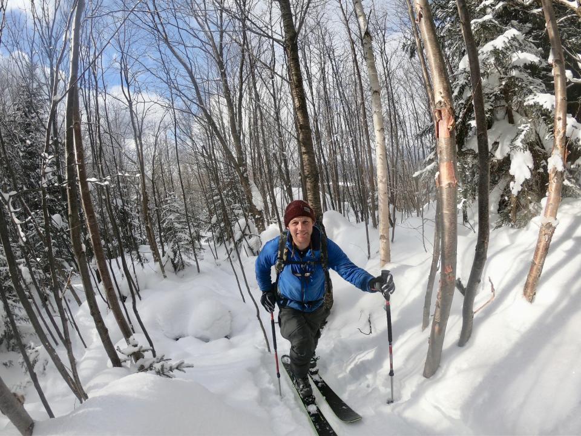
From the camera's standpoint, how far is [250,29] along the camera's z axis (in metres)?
3.96

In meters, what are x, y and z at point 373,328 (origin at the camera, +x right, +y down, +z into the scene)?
(1.19, 1.58, 4.22)

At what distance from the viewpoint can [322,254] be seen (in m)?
3.22

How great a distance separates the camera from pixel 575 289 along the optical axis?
2.91 metres

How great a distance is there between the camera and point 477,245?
281 cm

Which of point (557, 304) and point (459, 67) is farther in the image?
point (459, 67)

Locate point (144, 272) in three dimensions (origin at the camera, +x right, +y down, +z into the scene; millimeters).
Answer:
(-5366, 1997, 10891)

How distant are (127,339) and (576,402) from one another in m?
4.30

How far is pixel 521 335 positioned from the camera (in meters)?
2.77

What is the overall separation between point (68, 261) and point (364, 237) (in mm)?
8982

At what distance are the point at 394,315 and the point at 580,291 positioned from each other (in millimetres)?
2062

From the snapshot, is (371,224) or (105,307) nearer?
(105,307)

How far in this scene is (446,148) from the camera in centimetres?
262

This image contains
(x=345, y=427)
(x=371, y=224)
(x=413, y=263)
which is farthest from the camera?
(x=371, y=224)

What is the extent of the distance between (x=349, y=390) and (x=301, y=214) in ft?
6.90

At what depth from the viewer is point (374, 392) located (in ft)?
10.5

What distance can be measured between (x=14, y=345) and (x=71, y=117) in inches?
300

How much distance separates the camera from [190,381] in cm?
279

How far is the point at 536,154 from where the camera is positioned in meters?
4.61

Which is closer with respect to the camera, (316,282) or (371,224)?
(316,282)

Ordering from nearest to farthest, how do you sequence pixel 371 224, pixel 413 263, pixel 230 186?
1. pixel 413 263
2. pixel 371 224
3. pixel 230 186

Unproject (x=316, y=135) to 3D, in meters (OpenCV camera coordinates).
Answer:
(0.91, -2.90, 10.46)

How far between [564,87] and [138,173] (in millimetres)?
6796
